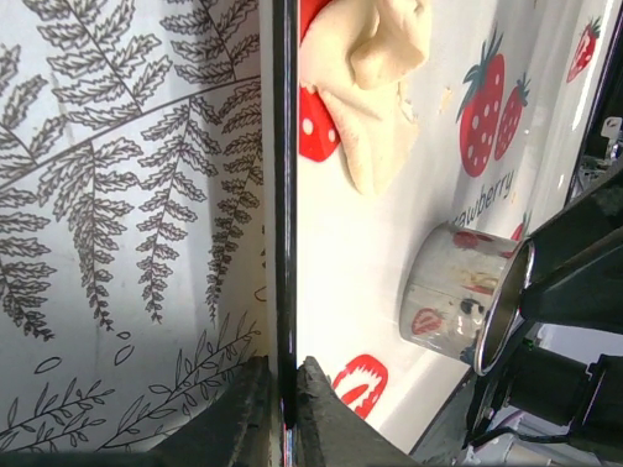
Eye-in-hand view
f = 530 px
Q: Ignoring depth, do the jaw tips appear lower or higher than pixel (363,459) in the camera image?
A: The jaw tips are higher in the camera image.
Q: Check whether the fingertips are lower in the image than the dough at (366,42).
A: Yes.
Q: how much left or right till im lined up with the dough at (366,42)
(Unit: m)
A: Something like 0.022 m right.
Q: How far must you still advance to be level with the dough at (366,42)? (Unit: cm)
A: Close to 5.2 cm.
